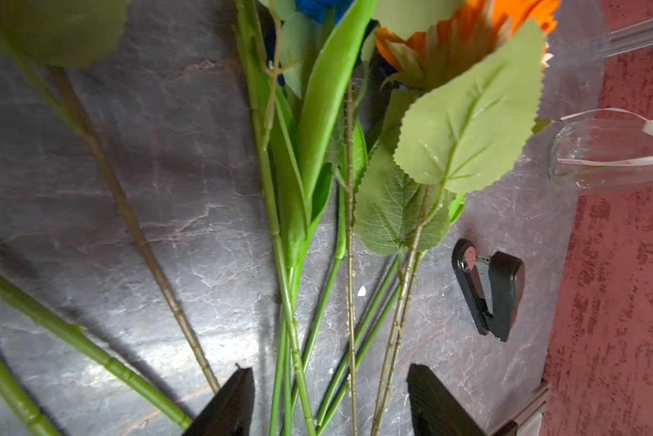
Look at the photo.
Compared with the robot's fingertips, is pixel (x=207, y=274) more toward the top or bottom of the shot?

top

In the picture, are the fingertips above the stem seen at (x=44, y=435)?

yes

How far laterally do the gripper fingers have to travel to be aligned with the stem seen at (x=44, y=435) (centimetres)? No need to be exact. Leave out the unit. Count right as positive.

-12

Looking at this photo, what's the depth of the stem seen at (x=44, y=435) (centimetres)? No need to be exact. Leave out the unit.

11

